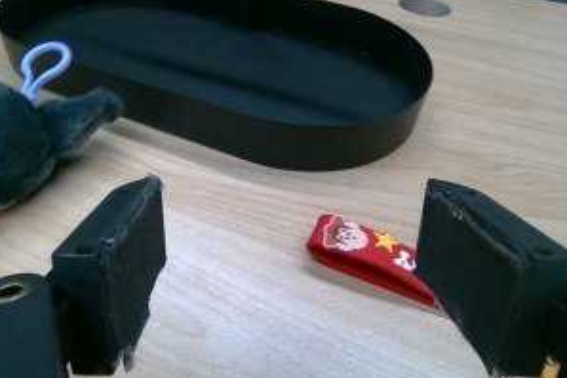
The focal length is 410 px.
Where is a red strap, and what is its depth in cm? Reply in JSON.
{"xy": [358, 251], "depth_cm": 16.3}
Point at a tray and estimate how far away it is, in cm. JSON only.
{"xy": [276, 75], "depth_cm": 28.0}
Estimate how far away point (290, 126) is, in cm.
19.6
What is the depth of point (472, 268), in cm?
7.9
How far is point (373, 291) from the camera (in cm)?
16.6
